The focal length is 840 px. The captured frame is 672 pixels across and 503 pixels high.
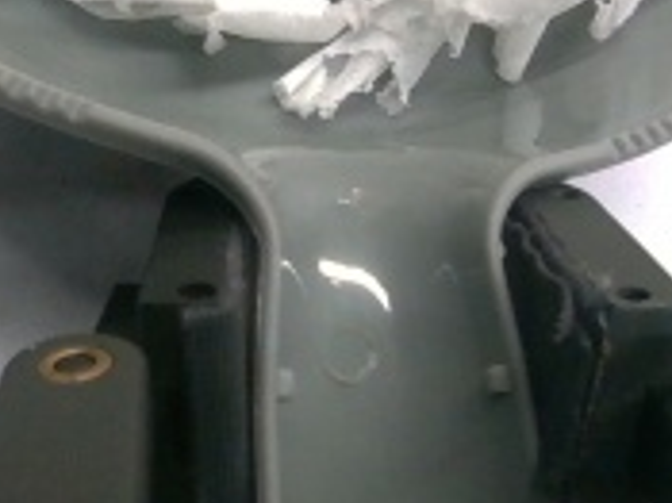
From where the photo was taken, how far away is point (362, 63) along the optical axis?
0.117 m

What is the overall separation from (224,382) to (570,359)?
32mm

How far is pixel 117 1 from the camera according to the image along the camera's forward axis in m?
0.109

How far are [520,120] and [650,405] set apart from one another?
53 mm

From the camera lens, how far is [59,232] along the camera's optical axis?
0.118 metres

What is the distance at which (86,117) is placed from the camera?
0.278 feet

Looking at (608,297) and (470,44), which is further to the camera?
(470,44)

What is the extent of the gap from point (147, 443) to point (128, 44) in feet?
0.220

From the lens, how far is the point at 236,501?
7.7 cm

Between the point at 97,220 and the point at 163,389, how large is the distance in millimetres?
51

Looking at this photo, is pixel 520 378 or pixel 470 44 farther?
pixel 470 44

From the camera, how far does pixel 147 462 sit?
62mm

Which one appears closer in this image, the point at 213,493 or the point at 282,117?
the point at 213,493

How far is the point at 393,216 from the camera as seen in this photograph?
0.312ft

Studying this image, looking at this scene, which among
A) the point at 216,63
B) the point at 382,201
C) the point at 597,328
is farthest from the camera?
the point at 216,63

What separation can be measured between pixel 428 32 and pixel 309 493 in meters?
0.068

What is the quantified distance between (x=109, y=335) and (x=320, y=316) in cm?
2.2

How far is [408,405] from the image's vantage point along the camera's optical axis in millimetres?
84

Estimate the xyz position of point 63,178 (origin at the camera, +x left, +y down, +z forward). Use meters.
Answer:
(0.040, -0.010, 0.121)

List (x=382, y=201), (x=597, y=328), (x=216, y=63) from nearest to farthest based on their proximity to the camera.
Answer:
(x=597, y=328) < (x=382, y=201) < (x=216, y=63)

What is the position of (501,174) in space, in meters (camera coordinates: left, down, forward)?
(-0.019, -0.009, 0.098)

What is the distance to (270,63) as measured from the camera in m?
0.119

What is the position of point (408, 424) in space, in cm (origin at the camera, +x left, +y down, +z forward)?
(-0.7, 1.7, 8.3)
